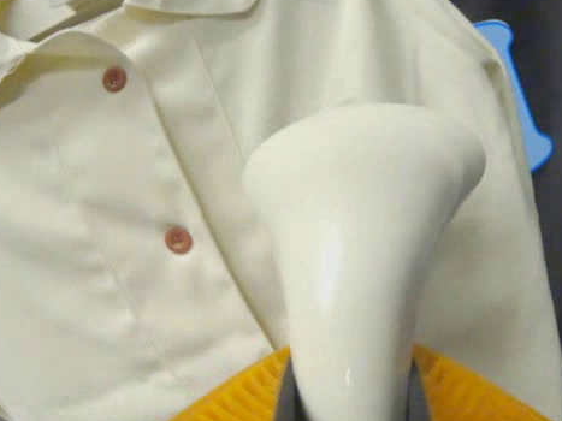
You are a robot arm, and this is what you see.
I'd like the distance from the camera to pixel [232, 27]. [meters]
0.188 meters from the camera.

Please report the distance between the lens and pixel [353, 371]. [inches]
It's 4.1 inches away.

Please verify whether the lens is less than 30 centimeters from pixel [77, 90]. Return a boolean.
True

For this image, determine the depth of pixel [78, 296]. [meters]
Somewhere near 0.175 meters.

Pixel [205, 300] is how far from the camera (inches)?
About 7.2 inches.

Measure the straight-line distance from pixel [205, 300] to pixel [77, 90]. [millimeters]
Around 132 millimeters.

